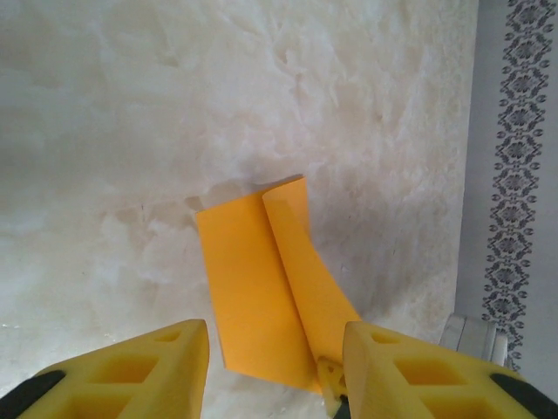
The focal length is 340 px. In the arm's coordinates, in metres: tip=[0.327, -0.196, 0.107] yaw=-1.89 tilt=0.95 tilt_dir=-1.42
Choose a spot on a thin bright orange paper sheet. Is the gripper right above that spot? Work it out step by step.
Thin bright orange paper sheet: at (283, 313)
Spot straight below the gripper: (114, 279)
Error right in the image ≈ 0.118 m
Error up in the image ≈ -0.048 m
Image right, in the arm's axes = (cos(yaw), sin(yaw)) = (cos(-1.89), sin(-1.89)) = (-0.314, -0.949)
Image up, in the arm's axes = (-sin(yaw), cos(yaw)) = (0.949, -0.314)
Move = error right × image right + error up × image up = 0.118 × (-0.314, -0.949) + (-0.048) × (0.949, -0.314) = (-0.083, -0.097) m
Goal = tip + move = (0.327, -0.196) + (-0.083, -0.097) = (0.244, -0.293) m
Length of the move = √((-0.083)² + (-0.097)²) = 0.128 m
Lined up (within 0.02 m)? 0.128 ≥ 0.02, so no
